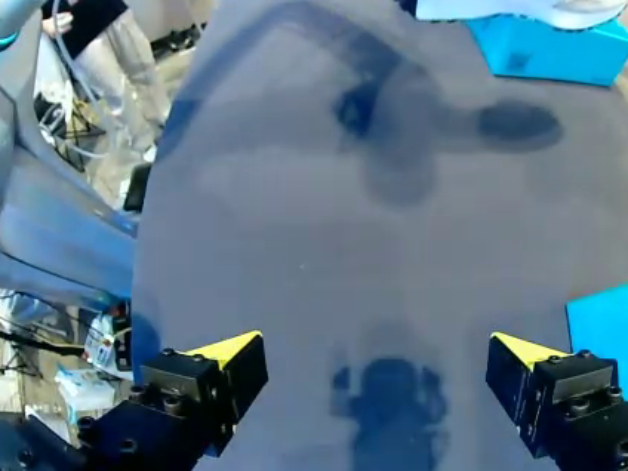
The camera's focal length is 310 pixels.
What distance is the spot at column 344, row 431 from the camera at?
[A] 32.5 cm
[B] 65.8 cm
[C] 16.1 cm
A
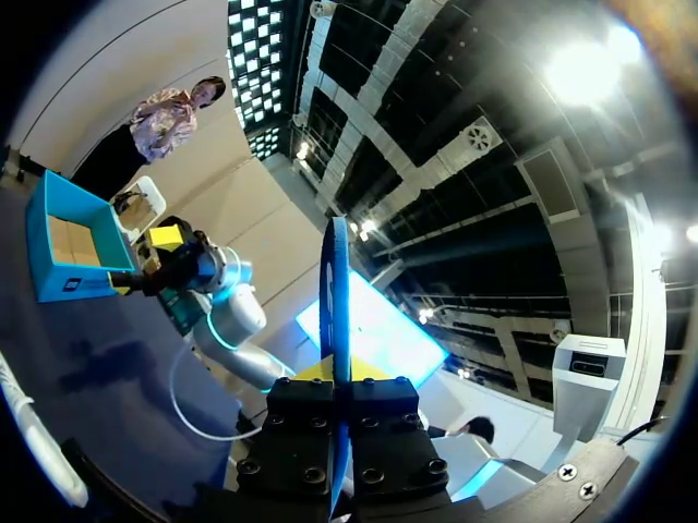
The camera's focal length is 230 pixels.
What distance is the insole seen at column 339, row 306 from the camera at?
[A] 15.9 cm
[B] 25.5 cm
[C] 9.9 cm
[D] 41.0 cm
C
